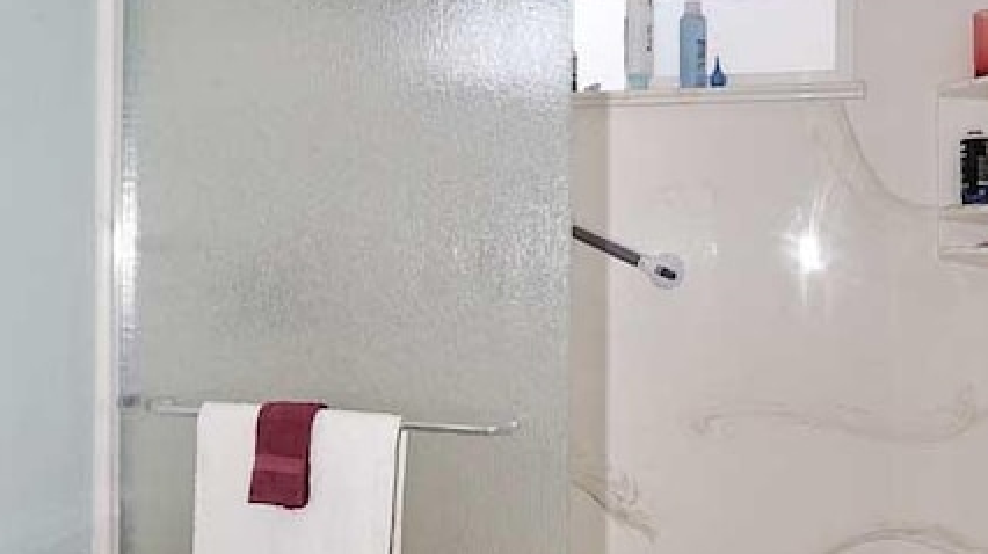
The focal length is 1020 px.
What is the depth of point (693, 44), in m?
2.404
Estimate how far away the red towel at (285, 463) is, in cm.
159.9
